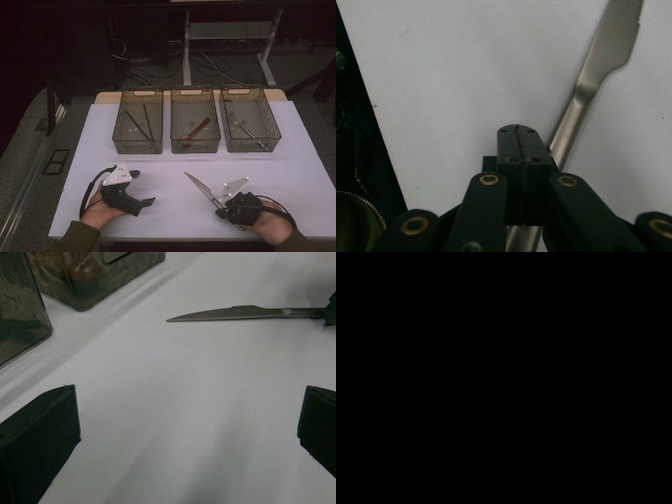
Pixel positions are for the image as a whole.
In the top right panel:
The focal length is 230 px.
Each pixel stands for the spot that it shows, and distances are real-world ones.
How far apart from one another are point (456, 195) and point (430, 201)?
0.012 m

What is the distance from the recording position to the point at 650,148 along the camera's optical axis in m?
0.112

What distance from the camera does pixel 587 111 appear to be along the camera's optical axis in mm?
114

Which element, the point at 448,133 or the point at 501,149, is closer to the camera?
the point at 501,149

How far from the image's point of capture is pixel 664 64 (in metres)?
0.122

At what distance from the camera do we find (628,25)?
0.413 ft

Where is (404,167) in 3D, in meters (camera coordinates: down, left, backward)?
(0.020, 0.049, -0.109)

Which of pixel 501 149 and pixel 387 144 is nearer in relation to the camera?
pixel 501 149

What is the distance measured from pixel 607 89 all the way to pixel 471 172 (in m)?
0.080

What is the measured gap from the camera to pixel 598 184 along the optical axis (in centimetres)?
10.7

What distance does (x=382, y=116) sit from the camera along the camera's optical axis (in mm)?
116

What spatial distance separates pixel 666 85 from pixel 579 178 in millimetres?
84

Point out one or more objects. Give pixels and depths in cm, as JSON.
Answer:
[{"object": "knife handle", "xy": [564, 131], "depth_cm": 11.1}]

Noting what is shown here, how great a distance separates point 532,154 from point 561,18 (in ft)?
0.296

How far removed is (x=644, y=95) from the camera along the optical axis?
0.388ft

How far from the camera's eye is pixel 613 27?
126mm

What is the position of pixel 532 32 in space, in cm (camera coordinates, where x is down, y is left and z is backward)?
(-5.2, -1.5, -12.8)
